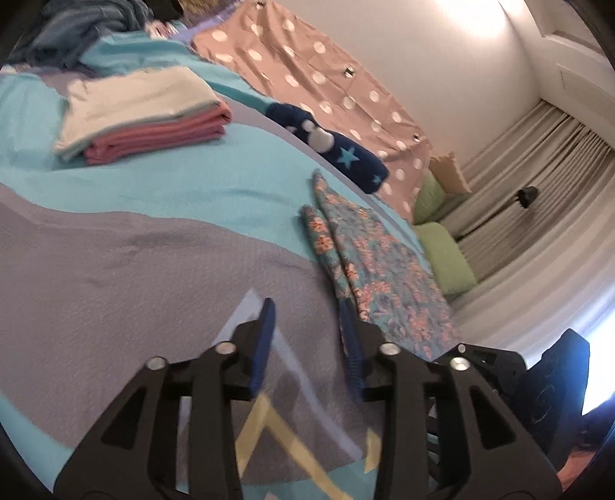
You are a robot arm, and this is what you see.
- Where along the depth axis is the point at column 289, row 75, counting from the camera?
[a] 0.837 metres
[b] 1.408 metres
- a
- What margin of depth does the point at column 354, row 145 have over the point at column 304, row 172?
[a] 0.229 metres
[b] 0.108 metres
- a
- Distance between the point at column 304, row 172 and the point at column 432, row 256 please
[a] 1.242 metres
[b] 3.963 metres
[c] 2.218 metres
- a
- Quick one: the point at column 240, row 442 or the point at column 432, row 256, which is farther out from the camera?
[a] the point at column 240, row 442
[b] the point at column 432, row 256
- b
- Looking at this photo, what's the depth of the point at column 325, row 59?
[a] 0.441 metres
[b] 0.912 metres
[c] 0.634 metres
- b
